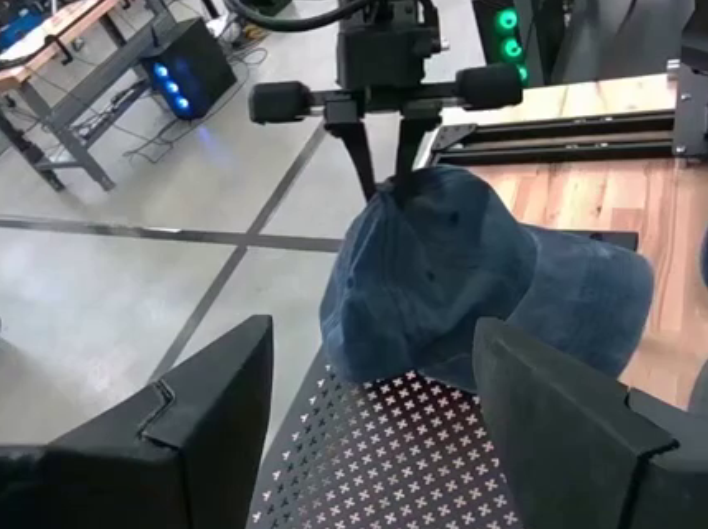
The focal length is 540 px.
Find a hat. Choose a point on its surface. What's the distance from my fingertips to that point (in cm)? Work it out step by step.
Where the fingertips would meet: at (378, 351), depth ≈ 11.0 cm
Hat: at (444, 264), depth ≈ 39.1 cm
Ahead = object depth − fingertip depth = 39.1 − 11.0 = 28.1 cm
Right of the fingertips ≈ 7.4 cm
Down from the fingertips ≈ -1.4 cm
Distance = √(ahead² + right² + down²) = √(28.1² + 7.4² + (-1.4)²) = 29.1 cm
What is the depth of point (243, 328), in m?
0.10
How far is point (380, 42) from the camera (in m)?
0.34
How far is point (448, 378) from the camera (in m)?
0.38
